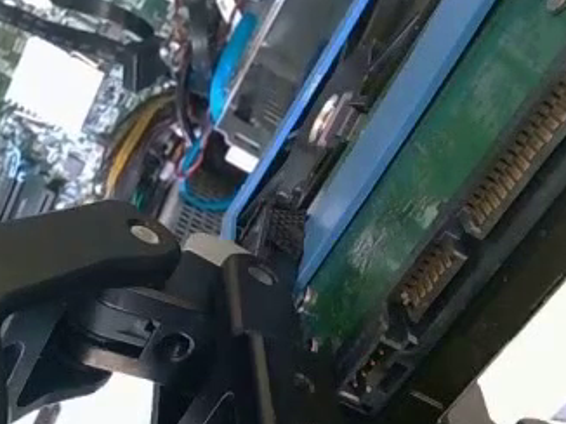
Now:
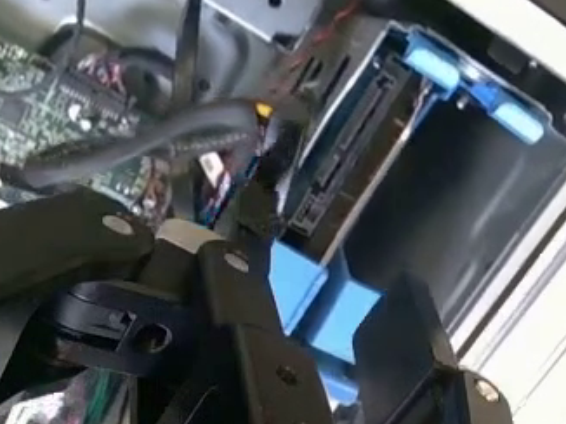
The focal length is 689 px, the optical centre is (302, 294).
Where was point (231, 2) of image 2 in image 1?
out of view
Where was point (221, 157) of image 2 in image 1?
out of view
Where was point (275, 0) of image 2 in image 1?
out of view
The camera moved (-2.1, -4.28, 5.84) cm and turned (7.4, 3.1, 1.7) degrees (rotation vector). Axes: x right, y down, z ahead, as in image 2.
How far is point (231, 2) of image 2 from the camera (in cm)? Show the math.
In image 1: out of view, so can't triangulate
Depth ≈ 23.7 cm
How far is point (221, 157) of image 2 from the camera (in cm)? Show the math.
In image 1: out of view, so can't triangulate
Depth ≈ 28.6 cm
